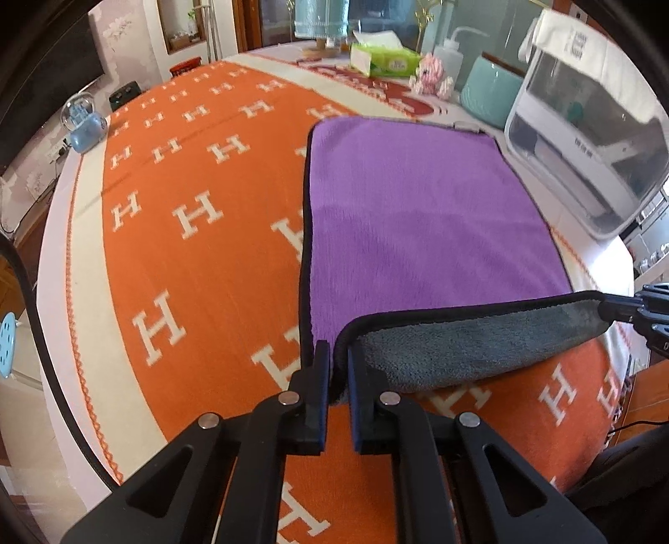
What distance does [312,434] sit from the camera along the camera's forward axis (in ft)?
0.214

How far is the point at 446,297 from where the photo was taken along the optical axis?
0.186 m

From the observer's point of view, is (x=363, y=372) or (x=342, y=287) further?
(x=342, y=287)

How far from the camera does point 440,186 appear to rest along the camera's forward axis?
240mm

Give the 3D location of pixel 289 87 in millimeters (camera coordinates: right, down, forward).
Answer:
(-78, -354, 361)

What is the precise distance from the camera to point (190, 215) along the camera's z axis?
22.1cm

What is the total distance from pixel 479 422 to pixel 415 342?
71 millimetres

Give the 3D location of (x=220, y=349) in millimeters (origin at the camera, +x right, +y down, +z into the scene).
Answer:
(-81, 47, 168)

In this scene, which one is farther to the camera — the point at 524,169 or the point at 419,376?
the point at 524,169

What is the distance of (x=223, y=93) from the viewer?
0.361 meters

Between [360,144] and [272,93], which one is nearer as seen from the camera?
[360,144]

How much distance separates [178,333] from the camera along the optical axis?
0.171 m

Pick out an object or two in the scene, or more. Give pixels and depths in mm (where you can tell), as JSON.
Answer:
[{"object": "teal bowl", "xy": [489, 98], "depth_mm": 302}, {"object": "large clear plastic container", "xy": [586, 138]}, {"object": "blue globe", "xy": [82, 121]}, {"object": "tissue pack", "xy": [385, 61]}, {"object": "purple towel", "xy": [422, 218], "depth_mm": 219}, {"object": "squeeze bottle", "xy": [450, 57]}]

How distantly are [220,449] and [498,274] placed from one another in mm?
235

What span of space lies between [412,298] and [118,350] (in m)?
0.251

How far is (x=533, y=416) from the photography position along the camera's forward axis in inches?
5.71

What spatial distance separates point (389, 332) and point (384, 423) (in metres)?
0.065

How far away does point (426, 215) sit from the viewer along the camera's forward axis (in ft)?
0.725
